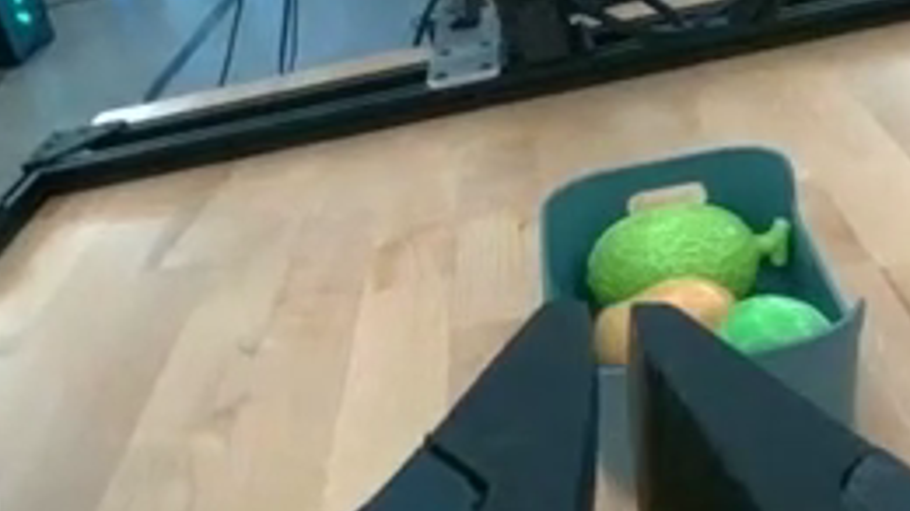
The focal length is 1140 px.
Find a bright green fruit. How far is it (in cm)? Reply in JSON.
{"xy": [687, 239], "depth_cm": 45.5}
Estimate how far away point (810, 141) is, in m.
0.61
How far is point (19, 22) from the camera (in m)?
4.62
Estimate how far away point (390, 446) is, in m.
0.44
